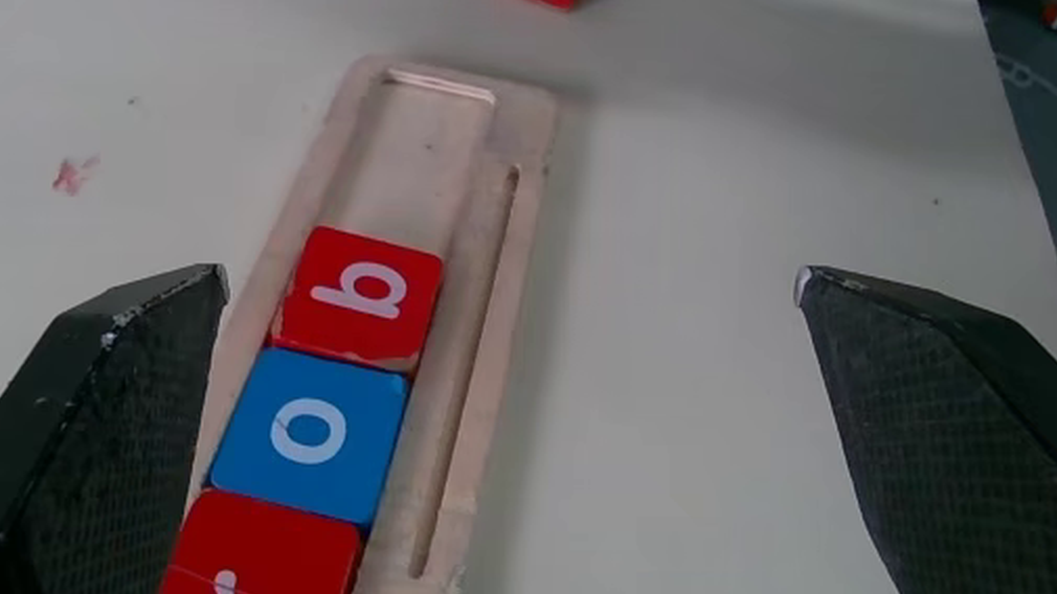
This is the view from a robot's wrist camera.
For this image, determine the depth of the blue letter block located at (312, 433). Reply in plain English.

Roughly 0.158 m.

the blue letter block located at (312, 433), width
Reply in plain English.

About 0.031 m, judging by the image.

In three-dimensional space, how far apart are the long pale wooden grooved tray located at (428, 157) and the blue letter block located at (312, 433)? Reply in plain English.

About 0.080 m, straight-line.

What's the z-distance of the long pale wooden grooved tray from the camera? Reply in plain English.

The depth is 0.210 m.

